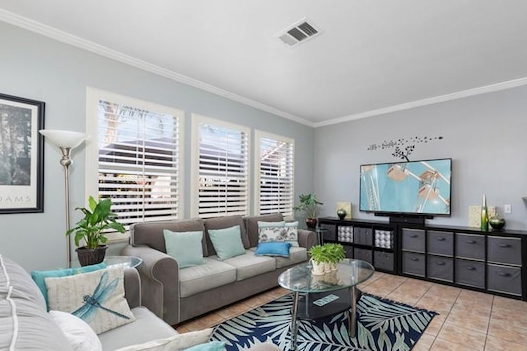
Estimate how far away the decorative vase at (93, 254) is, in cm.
227.9
